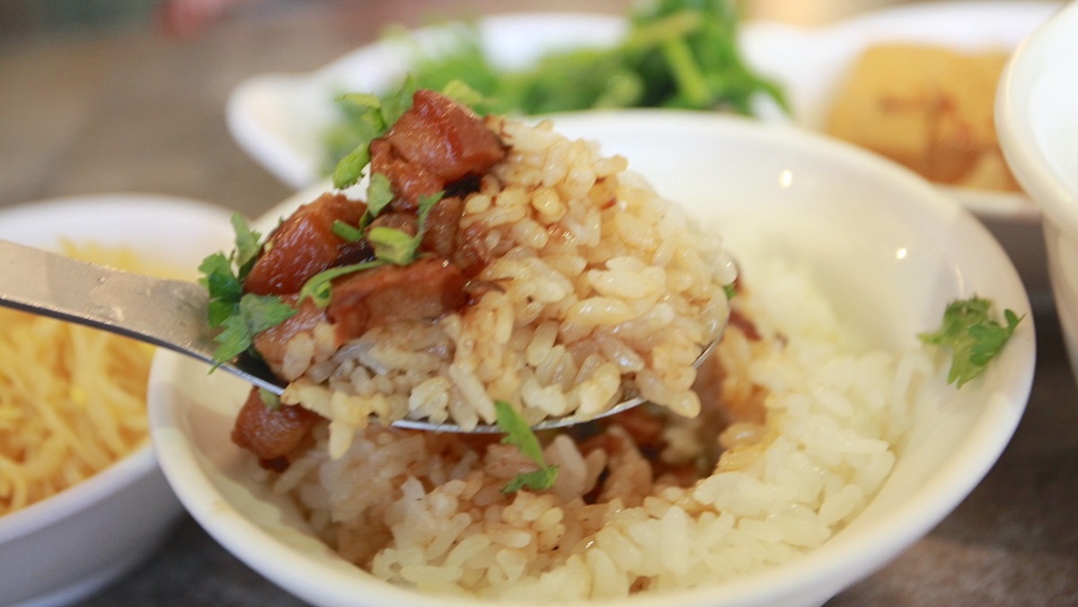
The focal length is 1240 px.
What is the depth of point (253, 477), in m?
0.20
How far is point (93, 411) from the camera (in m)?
0.23
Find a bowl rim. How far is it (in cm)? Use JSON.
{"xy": [732, 590], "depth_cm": 15.6}
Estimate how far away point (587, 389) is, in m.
0.18
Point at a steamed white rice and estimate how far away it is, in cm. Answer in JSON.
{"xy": [631, 500], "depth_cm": 19.8}
